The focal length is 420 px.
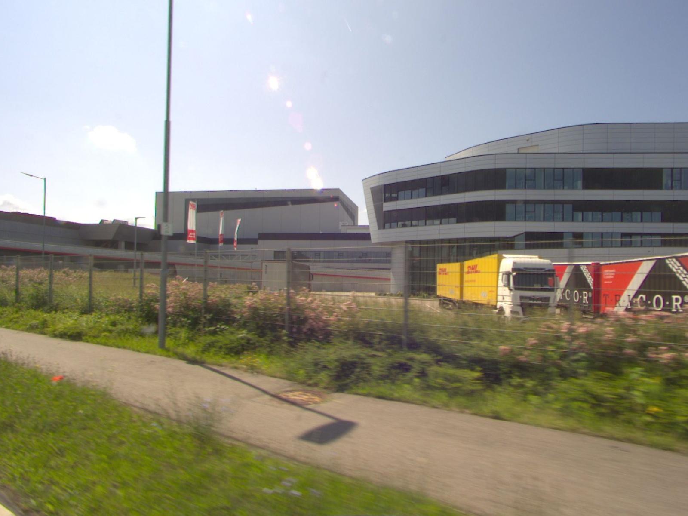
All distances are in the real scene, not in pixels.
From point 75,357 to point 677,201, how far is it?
214 feet

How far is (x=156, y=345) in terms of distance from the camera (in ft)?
29.2

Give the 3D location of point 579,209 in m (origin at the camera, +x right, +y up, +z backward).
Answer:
(30.40, 5.99, -53.34)

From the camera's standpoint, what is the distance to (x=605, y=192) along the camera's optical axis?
52901 mm

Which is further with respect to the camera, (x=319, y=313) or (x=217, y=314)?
(x=217, y=314)

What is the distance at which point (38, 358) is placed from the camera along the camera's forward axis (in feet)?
24.5

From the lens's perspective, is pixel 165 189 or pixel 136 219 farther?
pixel 136 219

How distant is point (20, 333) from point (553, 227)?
55620 millimetres

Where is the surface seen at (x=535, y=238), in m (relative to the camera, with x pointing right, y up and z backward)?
(24.86, 2.52, -53.86)

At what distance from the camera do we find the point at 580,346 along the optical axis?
5.43m

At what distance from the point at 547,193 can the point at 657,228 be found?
1414 centimetres

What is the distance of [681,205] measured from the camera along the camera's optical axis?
52.0 meters

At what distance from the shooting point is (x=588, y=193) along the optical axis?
53.1m

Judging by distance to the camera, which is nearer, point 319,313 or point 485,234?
point 319,313

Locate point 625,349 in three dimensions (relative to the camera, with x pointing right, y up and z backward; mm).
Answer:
(3669, -1148, -5336)

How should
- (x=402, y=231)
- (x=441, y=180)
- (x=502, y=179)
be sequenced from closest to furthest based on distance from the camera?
(x=502, y=179) < (x=441, y=180) < (x=402, y=231)

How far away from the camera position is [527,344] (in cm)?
622

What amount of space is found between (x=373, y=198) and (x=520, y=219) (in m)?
23.7

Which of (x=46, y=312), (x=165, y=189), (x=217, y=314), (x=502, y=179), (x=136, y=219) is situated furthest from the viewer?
(x=502, y=179)

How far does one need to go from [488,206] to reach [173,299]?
168 feet

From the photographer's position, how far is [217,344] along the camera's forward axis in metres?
8.07

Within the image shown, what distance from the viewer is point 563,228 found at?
53298 millimetres

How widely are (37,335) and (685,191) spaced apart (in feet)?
216
